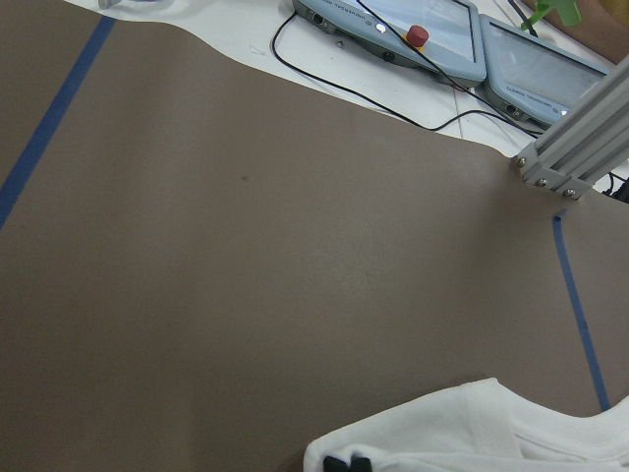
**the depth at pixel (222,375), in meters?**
around 0.236 m

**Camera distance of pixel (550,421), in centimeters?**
around 29.4 cm

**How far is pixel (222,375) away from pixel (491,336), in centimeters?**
around 18.7 cm

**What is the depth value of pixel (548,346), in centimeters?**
around 32.9 cm

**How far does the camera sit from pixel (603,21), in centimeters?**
around 93.9 cm

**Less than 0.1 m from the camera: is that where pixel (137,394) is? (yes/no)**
no

